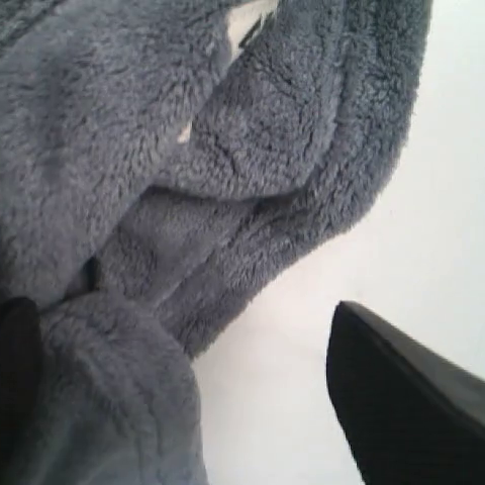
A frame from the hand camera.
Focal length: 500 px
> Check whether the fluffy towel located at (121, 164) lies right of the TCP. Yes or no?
No.
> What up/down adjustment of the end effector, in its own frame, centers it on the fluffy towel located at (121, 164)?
Up by 0.044 m.
